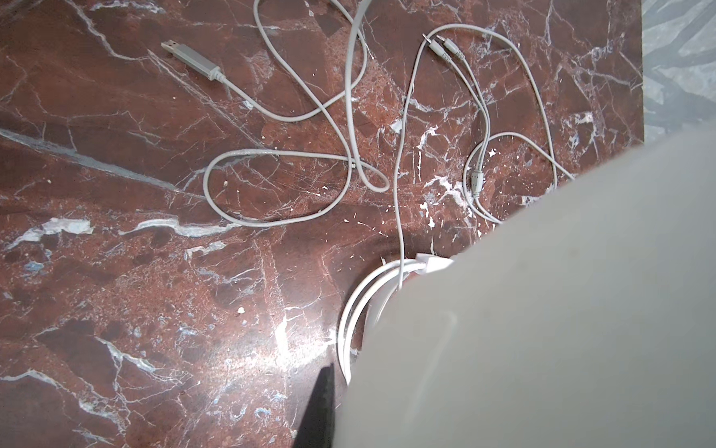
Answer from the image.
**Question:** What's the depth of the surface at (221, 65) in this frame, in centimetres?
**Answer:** 26 centimetres

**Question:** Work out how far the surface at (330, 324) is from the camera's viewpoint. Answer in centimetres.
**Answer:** 30 centimetres

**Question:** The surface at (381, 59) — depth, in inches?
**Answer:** 13 inches

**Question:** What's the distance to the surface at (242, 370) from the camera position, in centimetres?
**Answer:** 27 centimetres

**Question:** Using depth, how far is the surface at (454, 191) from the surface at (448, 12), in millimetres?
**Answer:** 224 millimetres

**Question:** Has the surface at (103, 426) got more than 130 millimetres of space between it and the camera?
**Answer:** yes

